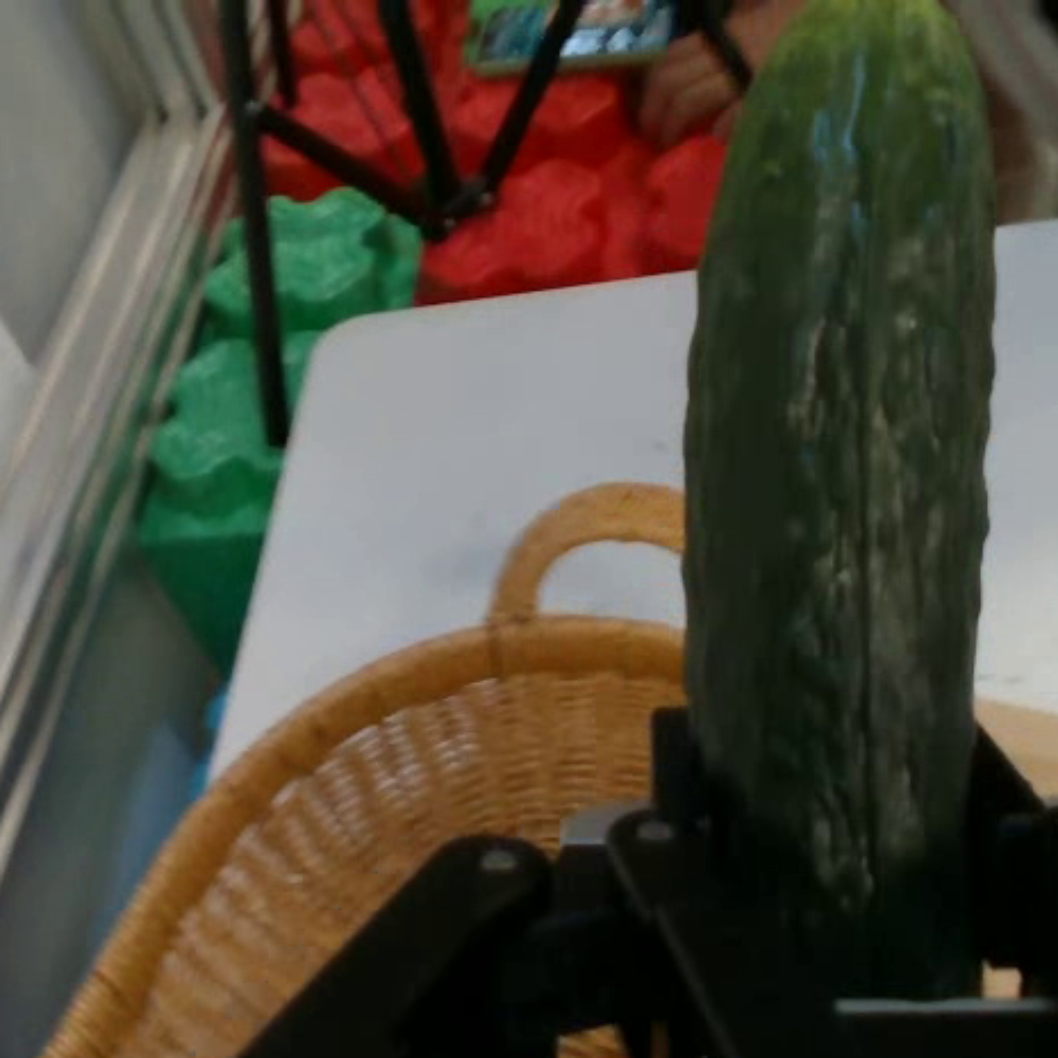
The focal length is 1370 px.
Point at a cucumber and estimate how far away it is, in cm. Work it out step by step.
Position in the image: (840, 369)
Endpoints: (688, 494), (986, 500)
Size in the image = √((986 - 688)² + (500 - 494)²) = 298 px
Physical size ≈ 3.1 cm
Distance from the camera = focal length × physical size / size in the image = 1370 × 3.1 / 298 = 14.3 cm
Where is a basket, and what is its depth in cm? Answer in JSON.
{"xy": [501, 726], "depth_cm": 50.2}
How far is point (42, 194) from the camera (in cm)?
88.4
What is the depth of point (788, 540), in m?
0.141
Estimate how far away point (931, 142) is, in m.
0.136
